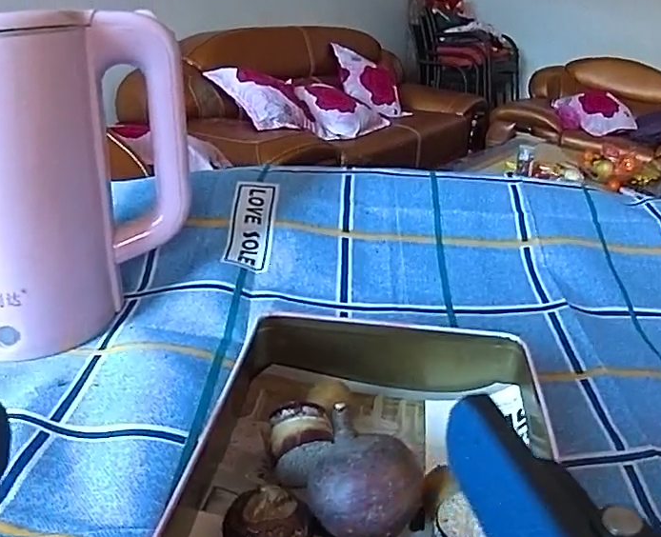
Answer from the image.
Compare the blue checked tablecloth at column 623, row 275 with the purple fruit at column 360, row 485: which one is closer to the camera?
the purple fruit
Need the closer of the pink tin at column 386, row 337 and the point at column 632, row 83 to the camera.
the pink tin at column 386, row 337
distance from camera to the pink kettle at column 38, row 198?
around 0.31 meters
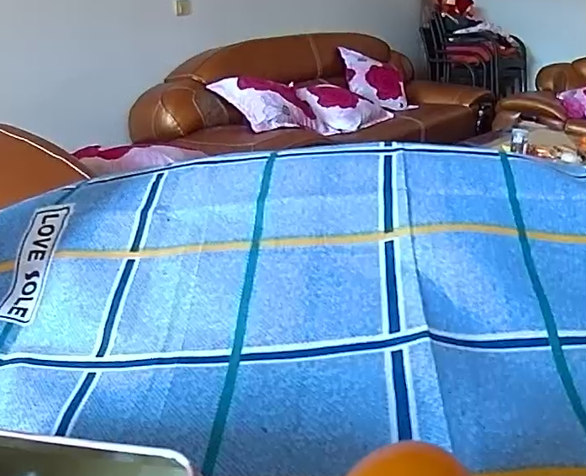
Compare the point at column 113, row 415 with the point at column 449, row 417: which one is closer to the camera?
the point at column 449, row 417
Need the closer of the point at column 5, row 455 and the point at column 339, row 197 to the camera.
the point at column 5, row 455
distance from camera to the point at column 271, row 314?
around 0.26 meters
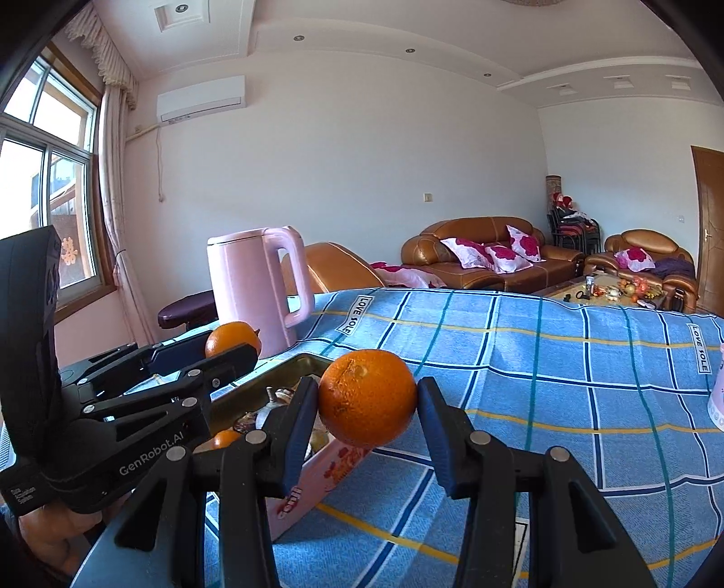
Compare the box at column 316, row 474 with the blue checked tablecloth at column 543, row 383: which one is closer to the camera?
the box
Need the closer of the point at column 387, row 147 and the point at column 501, row 186 to the camera.
the point at column 387, row 147
distance from camera to the point at column 446, row 204?
around 2.75 meters
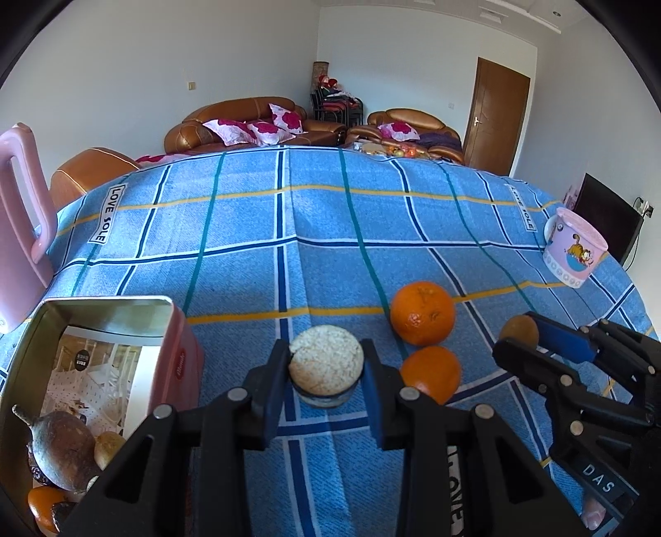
Compare the point at column 399, row 320 with the point at column 134, row 261: which one is closer to the camera?
the point at column 399, row 320
Need the closer of the point at column 412, row 393 and the pale cork-like lid at column 326, row 359 to the camera.
the point at column 412, row 393
distance from camera to the counter at column 322, row 231?
around 0.24 meters
